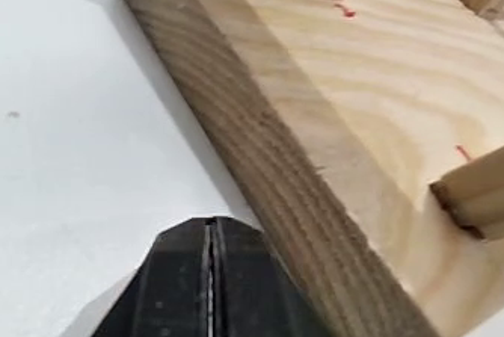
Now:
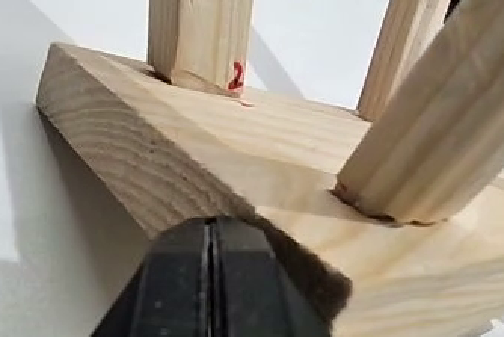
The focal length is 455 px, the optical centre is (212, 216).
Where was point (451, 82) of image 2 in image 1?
moved
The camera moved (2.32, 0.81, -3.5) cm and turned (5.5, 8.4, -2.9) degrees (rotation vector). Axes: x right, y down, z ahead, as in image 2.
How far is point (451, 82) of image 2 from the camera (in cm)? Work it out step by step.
Same point in image 1: it moved, so can't triangulate
Estimated depth ≈ 9.4 cm
